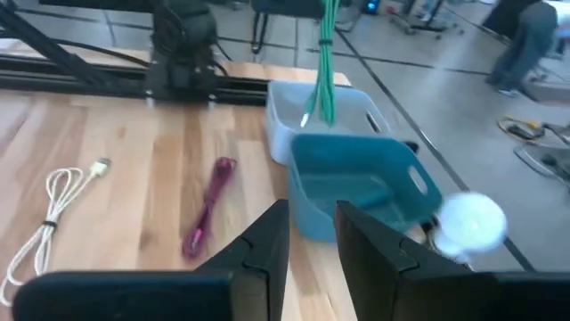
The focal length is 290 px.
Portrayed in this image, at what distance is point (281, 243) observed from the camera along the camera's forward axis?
0.077m

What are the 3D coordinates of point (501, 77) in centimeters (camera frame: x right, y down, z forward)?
(259.9, -101.8, 346.5)

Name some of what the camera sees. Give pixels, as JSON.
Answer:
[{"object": "pale bin", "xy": [321, 120]}, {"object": "green cable", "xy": [322, 61]}]

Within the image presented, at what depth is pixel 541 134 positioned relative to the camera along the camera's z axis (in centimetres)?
280.1

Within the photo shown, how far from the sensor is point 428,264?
61mm

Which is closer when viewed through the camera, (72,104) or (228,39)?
(72,104)

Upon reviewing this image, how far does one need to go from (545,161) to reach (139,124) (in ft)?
10.426

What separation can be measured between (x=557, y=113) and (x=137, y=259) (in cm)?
446.6

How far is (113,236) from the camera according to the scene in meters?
0.332

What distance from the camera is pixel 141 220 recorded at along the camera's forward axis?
1.157 ft

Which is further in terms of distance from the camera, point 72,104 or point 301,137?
point 72,104

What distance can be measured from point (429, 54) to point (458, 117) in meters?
1.429

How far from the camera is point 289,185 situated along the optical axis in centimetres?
40.9

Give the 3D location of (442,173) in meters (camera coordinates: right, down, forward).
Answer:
(1.110, 0.082, 2.053)

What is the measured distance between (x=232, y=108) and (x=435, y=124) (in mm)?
2458

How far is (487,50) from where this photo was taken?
4478 millimetres

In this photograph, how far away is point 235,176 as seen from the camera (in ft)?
1.438

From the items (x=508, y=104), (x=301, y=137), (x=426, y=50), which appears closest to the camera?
(x=301, y=137)
